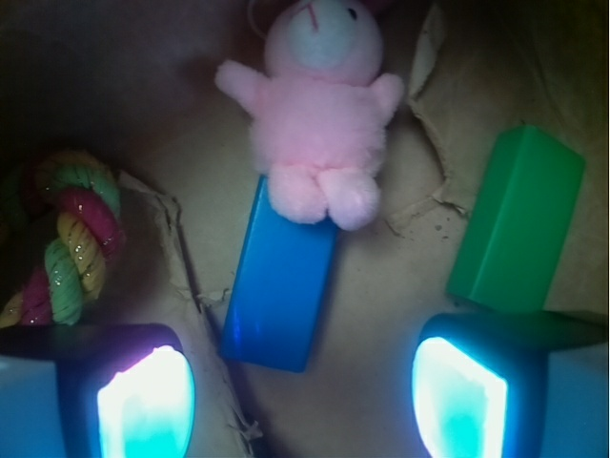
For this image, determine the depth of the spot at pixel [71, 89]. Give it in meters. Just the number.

0.098

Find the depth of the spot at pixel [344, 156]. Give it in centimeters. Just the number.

8.8

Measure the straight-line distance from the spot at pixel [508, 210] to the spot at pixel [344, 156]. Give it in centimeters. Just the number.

5.8

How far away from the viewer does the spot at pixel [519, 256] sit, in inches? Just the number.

3.9

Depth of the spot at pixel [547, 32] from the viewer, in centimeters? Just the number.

10.5

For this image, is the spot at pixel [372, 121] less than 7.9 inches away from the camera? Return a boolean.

True

